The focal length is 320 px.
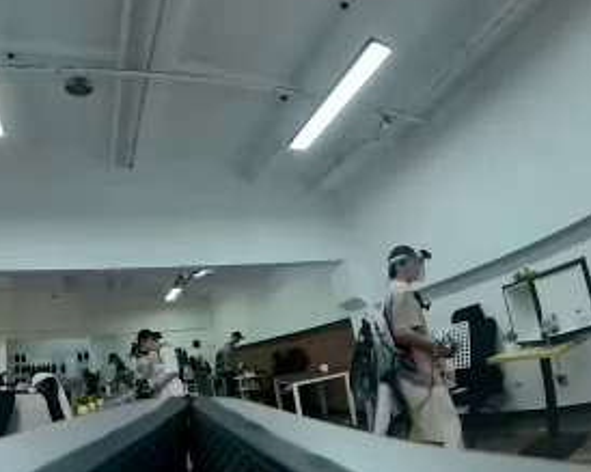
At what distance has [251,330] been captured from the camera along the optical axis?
5950 mm

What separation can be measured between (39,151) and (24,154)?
0.175 m

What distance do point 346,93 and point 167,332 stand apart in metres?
4.675

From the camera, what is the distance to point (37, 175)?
268.7 cm

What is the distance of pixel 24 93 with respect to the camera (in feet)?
6.992

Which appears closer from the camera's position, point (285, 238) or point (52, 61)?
point (52, 61)

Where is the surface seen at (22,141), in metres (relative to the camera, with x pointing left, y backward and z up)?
(2.847, -2.601, 1.086)

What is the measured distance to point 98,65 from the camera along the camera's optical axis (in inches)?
87.40

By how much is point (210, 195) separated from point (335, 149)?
1.652 meters

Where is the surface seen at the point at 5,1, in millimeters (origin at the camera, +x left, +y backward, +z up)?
(1900, -1396, 1767)

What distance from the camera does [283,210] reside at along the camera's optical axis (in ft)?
13.971

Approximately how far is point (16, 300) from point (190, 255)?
3.432 metres

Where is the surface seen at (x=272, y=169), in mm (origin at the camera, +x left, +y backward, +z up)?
(264, -4101, 841)

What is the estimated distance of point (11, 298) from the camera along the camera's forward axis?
3.831 metres

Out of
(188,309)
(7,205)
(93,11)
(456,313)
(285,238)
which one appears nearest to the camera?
(93,11)

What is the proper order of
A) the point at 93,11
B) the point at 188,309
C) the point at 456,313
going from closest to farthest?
the point at 93,11 < the point at 456,313 < the point at 188,309

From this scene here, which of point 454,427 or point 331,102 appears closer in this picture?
point 454,427

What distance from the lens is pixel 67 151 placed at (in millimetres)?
2959

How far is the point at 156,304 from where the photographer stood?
5.250 metres

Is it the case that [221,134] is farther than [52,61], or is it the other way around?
[221,134]

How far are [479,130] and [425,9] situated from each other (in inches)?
46.57

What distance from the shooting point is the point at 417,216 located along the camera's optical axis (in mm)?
3753

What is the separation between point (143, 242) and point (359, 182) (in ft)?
9.309
